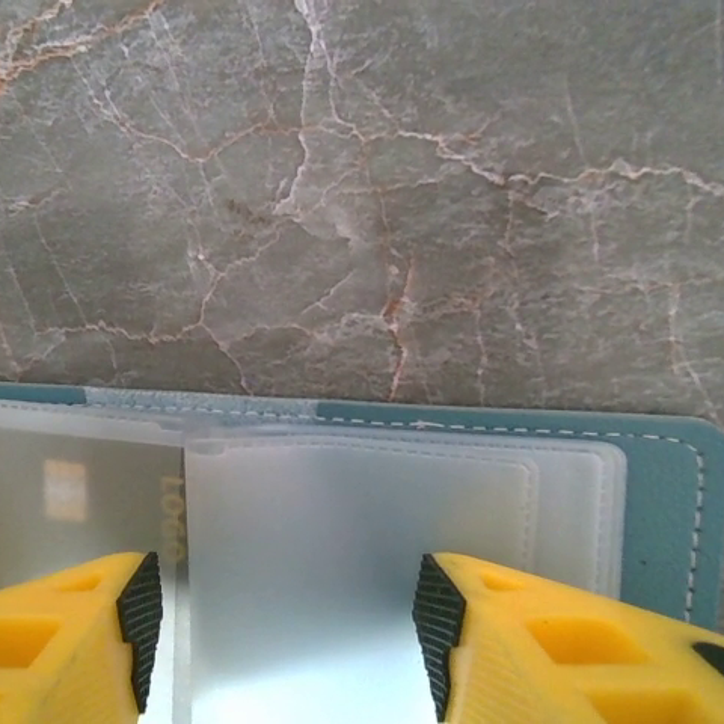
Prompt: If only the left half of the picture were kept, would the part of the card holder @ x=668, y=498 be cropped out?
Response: yes

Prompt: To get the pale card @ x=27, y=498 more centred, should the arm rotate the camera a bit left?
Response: yes

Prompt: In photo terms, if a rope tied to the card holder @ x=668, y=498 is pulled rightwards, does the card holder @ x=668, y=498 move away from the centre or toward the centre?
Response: away from the centre

